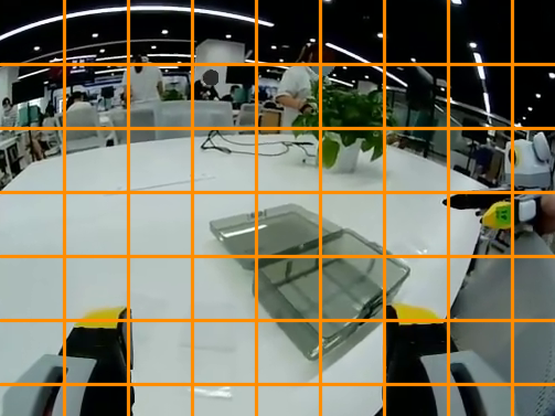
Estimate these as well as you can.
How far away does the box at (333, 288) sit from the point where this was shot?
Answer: 275 millimetres
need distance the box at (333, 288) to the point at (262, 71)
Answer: 6075 millimetres
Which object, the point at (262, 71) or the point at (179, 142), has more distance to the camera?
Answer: The point at (262, 71)
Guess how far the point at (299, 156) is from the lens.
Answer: 902 millimetres
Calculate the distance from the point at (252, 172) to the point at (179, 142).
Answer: 515 millimetres
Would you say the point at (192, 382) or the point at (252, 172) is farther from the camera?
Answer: The point at (252, 172)
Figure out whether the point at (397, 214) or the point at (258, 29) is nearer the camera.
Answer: The point at (397, 214)
